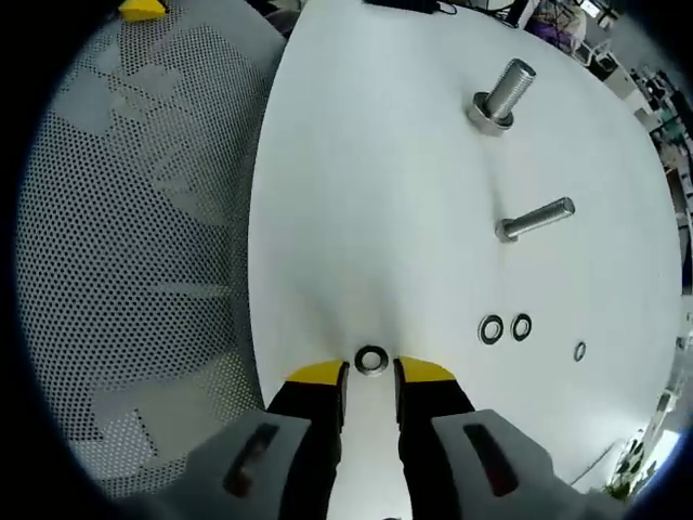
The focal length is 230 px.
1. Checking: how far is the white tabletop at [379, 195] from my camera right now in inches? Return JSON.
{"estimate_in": 5.2}
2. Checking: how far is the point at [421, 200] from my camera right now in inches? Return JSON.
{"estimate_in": 5.2}
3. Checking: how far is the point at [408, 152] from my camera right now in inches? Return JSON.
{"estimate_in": 5.3}
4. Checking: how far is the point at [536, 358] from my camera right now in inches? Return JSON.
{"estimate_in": 4.8}
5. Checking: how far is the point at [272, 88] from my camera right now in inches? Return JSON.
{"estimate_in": 5.6}
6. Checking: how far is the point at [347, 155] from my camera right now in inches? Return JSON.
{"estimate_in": 5.3}
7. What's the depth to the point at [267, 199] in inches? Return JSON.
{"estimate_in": 5.2}
